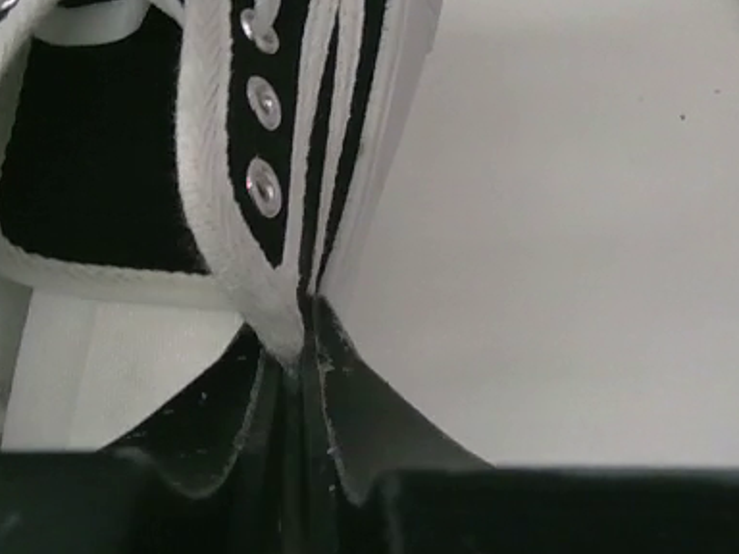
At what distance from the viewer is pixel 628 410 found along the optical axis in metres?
0.364

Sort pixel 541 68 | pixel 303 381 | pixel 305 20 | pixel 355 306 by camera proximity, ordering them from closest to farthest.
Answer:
1. pixel 303 381
2. pixel 305 20
3. pixel 355 306
4. pixel 541 68

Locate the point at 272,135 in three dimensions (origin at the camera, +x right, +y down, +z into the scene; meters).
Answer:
(-0.017, -0.025, 0.130)

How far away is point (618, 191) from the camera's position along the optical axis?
0.368 metres

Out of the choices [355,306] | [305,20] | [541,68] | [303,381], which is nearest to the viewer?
[303,381]

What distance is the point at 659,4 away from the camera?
14.84 inches

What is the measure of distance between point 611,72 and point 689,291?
0.368 ft

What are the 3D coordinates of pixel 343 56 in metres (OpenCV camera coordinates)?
(-0.005, -0.043, 0.143)

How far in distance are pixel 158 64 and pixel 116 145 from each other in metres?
0.018

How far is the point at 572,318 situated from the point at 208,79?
27.3 centimetres

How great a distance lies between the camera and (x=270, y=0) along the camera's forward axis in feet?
0.427

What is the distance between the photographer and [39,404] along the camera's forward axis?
0.515ft

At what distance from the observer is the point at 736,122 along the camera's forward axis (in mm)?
382

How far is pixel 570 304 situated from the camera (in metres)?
0.361

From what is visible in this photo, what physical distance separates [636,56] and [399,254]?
0.512ft

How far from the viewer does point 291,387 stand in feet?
0.327

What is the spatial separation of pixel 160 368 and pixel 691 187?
30.6 centimetres

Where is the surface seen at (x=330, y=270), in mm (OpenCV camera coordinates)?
(-8, -1, 147)

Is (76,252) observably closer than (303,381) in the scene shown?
No

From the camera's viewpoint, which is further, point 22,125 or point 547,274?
point 547,274

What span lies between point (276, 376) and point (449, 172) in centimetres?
26.2

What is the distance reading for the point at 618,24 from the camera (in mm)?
372

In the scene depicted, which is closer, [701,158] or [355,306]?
[355,306]
